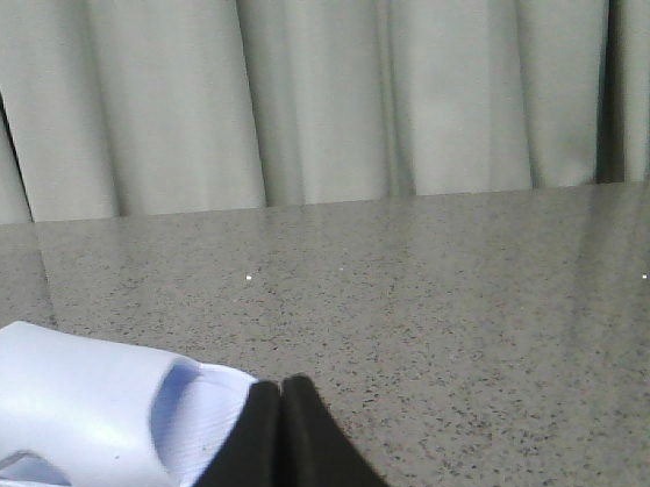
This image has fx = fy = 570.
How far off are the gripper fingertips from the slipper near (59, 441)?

approx. 0.124 m

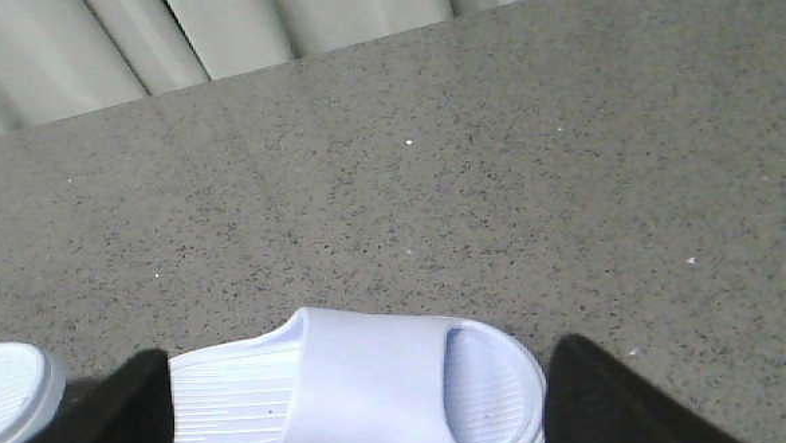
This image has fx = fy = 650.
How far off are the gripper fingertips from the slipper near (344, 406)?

approx. 0.214 m

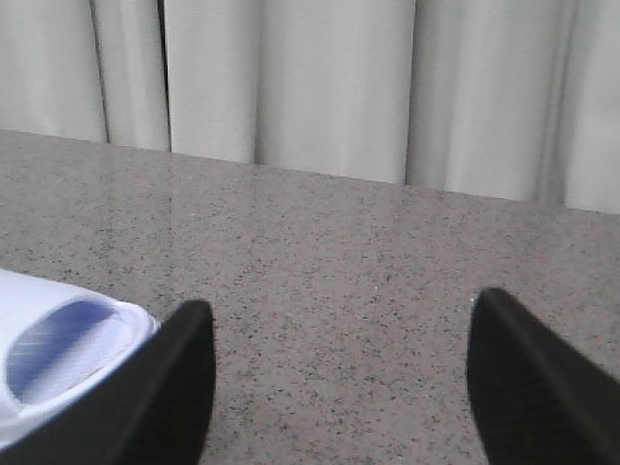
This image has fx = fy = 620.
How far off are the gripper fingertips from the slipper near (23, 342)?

approx. 0.213 m

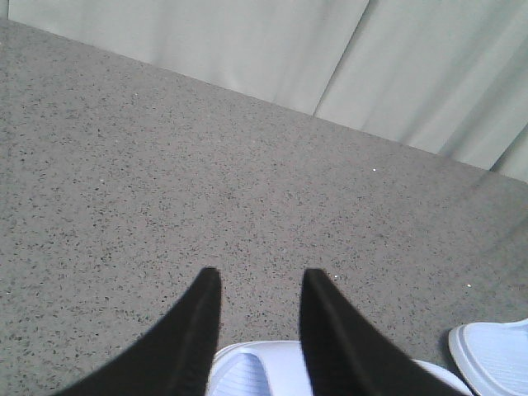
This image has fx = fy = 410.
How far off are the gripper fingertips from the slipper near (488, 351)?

approx. 0.362 m

